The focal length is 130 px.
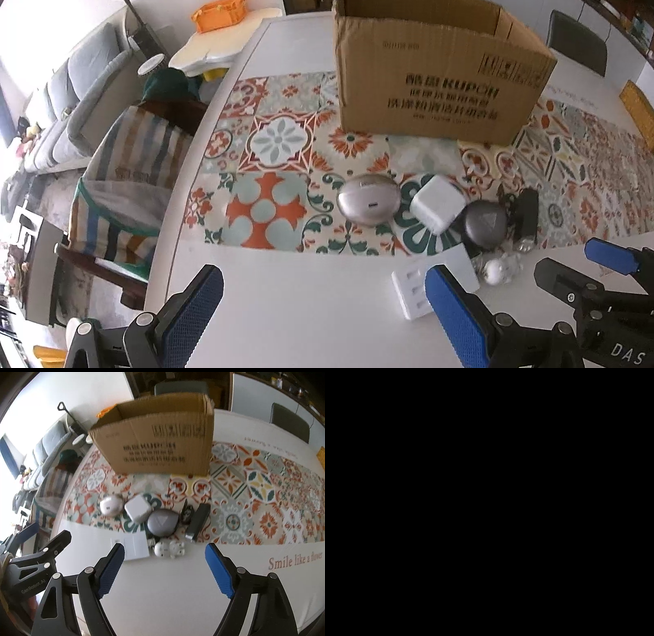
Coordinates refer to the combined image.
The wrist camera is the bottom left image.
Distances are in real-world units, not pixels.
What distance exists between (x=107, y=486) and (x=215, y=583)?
1.098 feet

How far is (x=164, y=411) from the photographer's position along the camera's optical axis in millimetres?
244

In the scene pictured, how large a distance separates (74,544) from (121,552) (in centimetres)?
25.5

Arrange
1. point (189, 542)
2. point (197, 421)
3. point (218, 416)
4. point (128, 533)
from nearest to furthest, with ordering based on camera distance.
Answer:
point (197, 421) → point (189, 542) → point (128, 533) → point (218, 416)

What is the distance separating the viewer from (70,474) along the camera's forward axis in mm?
416

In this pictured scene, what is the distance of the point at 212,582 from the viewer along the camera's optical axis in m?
0.182

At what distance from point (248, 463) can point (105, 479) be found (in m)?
0.398

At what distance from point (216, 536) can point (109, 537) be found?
218mm

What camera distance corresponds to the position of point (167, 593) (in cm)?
18.8

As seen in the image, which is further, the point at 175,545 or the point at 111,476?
the point at 111,476

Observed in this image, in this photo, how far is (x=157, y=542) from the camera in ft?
0.729

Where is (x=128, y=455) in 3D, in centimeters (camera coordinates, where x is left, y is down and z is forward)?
(7.6, -11.8, 23.5)

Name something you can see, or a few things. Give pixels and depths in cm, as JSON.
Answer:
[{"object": "white charger", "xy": [138, 509], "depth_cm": 22.8}, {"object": "open cardboard box", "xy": [160, 443], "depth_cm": 19.5}]

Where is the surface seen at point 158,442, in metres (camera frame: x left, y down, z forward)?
(0.011, -0.120, 0.193)

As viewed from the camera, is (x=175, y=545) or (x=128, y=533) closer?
(x=175, y=545)

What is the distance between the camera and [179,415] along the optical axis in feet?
0.452

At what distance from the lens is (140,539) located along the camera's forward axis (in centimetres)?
21.8

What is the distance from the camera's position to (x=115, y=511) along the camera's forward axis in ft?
0.810
